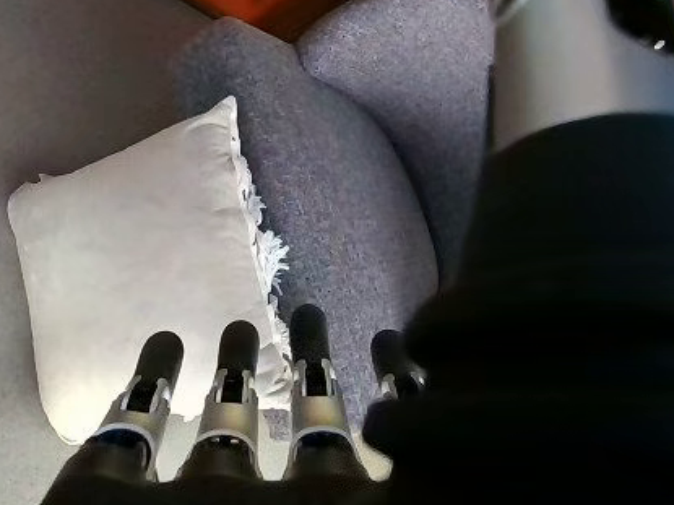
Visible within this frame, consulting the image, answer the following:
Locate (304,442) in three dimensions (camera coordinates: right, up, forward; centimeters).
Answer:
(-0.7, -4.1, 11.1)

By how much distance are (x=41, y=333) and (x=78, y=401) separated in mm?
103

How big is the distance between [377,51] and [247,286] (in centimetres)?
54.0

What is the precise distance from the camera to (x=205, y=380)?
0.570 m

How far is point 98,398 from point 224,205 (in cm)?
29.3

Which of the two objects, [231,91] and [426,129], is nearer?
[231,91]

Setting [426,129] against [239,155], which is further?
[426,129]

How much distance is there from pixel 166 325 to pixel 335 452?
0.503m

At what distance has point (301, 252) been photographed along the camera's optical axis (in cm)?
67.9

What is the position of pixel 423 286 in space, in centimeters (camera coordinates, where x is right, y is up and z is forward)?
(16.0, -6.2, 97.7)

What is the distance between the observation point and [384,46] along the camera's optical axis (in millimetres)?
889

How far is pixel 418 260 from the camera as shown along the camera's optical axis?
1.006 metres

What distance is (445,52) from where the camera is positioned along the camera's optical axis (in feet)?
3.186

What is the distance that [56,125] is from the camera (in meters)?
0.820

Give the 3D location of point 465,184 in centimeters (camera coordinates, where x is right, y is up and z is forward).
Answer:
(28.1, 15.5, 113.9)

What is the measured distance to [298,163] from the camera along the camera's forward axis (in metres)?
0.715

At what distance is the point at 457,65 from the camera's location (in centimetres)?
100.9

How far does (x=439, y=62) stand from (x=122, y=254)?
72.1 centimetres

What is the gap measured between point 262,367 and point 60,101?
0.649 m

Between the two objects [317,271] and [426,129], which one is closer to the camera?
[317,271]

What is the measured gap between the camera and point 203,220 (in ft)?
1.915
